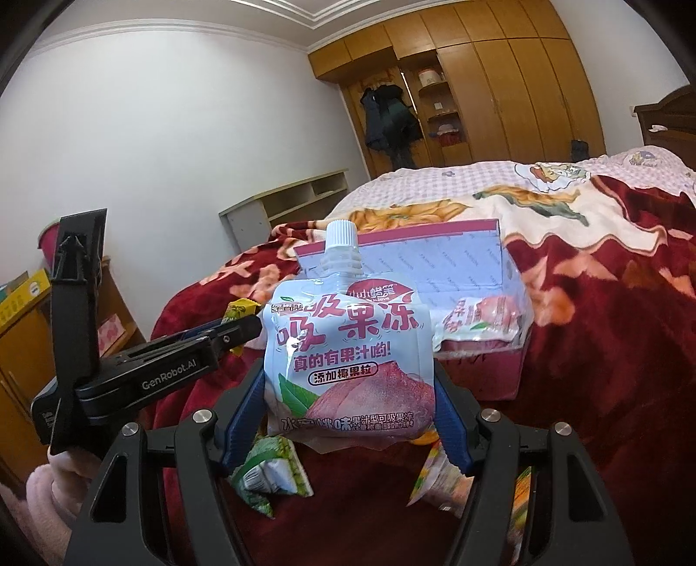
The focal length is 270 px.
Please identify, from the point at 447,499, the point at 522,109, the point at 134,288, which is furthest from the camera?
the point at 522,109

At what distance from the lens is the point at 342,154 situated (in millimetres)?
2888

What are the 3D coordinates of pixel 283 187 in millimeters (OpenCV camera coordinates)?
(-417, -674, 1589)

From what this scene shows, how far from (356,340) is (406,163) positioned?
3.463m

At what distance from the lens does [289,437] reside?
0.097m

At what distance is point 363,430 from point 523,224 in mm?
475

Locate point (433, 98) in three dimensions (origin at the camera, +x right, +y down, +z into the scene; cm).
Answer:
(101.0, -232.5, 246.9)

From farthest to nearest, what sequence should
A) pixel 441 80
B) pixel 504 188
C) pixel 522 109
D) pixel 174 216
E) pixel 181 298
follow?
pixel 441 80
pixel 522 109
pixel 174 216
pixel 504 188
pixel 181 298

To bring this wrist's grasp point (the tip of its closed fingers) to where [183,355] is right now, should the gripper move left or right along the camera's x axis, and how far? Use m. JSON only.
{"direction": "left", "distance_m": 0.081}

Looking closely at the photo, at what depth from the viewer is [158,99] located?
1.067m

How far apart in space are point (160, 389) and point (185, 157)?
1.811 metres

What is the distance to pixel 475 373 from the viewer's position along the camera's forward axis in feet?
0.528

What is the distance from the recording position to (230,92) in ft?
5.100

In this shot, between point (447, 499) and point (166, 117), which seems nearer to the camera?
point (447, 499)

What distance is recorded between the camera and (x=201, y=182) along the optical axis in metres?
1.449

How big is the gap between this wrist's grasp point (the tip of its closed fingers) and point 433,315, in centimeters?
18.0

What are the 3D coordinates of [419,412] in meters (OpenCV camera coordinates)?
(0.026, 0.045, 0.091)

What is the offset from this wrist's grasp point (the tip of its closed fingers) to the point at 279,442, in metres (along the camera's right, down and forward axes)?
(-0.050, 0.070, 0.036)

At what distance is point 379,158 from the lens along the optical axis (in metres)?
3.270

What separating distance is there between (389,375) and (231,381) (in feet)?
0.866

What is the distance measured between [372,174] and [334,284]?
146.07 inches

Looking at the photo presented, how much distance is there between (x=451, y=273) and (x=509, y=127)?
8.970 feet

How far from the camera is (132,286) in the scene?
1.095 meters

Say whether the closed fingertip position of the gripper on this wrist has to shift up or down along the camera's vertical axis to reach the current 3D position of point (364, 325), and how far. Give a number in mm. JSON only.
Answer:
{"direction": "up", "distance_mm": 24}

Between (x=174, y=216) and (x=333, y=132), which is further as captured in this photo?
(x=333, y=132)

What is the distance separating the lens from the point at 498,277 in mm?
277

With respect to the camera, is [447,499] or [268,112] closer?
[447,499]
